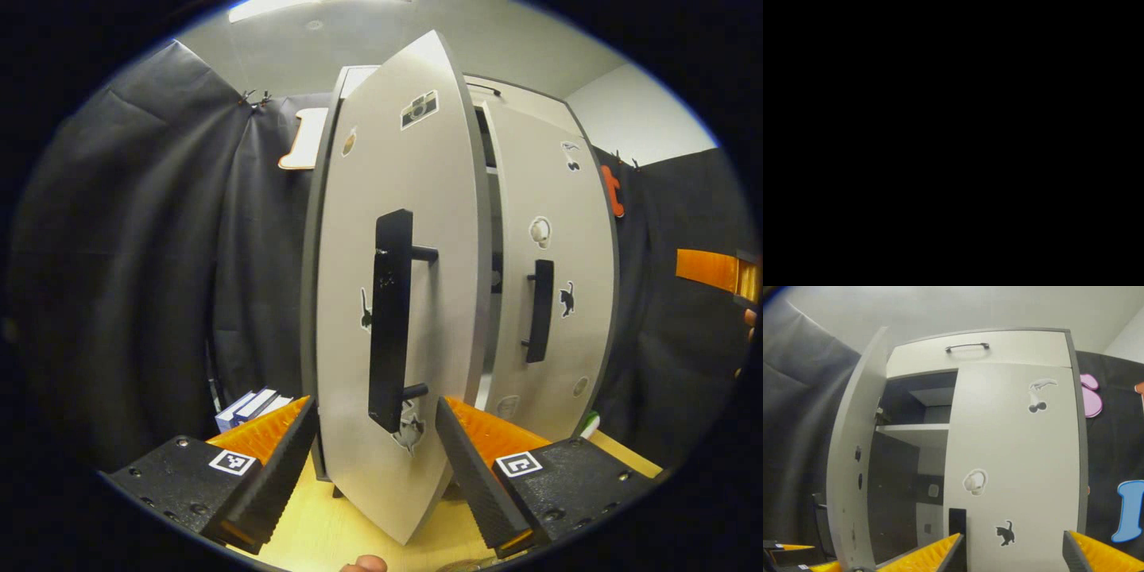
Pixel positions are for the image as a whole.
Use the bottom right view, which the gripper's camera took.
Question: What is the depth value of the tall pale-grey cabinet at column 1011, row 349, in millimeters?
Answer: 437 mm or so.

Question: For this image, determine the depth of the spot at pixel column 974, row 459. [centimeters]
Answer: 38 cm, roughly.

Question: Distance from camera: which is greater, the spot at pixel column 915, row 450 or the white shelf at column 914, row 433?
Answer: My answer is the spot at pixel column 915, row 450.

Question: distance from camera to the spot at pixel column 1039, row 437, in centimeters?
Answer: Maybe 35 cm.

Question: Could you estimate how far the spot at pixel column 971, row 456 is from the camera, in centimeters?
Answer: Somewhere near 38 cm.

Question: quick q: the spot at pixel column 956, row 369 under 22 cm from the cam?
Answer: no

